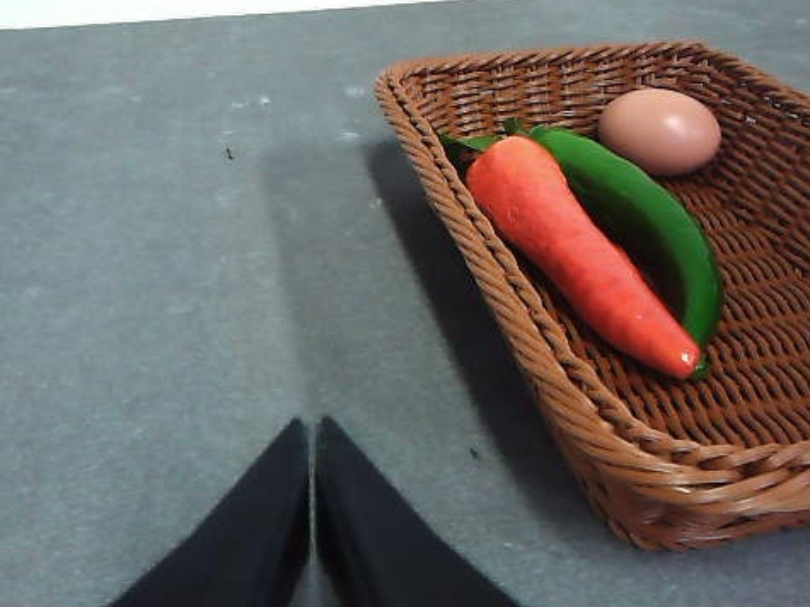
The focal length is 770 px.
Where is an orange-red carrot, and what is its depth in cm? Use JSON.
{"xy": [517, 183], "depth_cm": 33.8}
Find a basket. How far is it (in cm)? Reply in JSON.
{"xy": [730, 456], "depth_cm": 18.7}
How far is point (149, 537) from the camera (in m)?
0.251
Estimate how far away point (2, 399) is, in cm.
30.6
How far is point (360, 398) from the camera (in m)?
0.300
